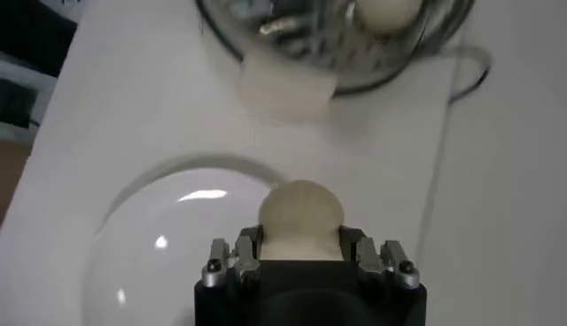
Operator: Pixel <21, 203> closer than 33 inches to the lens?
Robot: yep
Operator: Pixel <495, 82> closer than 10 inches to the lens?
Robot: nope
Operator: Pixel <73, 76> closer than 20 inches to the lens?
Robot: yep
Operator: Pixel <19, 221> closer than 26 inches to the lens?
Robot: yep
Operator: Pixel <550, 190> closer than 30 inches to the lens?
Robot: yep
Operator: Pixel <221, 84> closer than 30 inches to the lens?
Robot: yep
